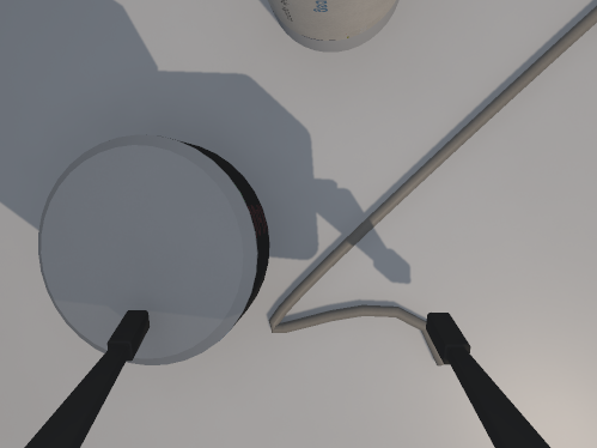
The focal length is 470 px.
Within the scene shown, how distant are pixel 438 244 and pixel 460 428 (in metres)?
0.075

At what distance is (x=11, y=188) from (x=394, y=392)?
189mm

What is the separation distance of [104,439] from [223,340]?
7.5cm

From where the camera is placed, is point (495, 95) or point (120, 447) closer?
point (495, 95)

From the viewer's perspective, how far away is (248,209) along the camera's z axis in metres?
0.165

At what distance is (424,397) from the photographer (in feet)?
0.637

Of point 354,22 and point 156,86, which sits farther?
point 156,86

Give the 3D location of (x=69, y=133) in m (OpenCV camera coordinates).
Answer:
(-0.100, -0.040, 0.202)

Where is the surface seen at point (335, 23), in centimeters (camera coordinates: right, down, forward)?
(1.2, -6.4, 15.5)

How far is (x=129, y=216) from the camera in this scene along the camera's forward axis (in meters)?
0.165

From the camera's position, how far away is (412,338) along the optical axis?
19.3cm

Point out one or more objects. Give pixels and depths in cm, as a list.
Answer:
- can (153,244): 16.5 cm

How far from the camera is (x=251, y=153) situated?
0.194m

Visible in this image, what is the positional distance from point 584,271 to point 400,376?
8.0cm

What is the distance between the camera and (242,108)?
0.634 feet

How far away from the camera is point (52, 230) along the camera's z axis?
0.169 meters

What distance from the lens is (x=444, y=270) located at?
0.622ft
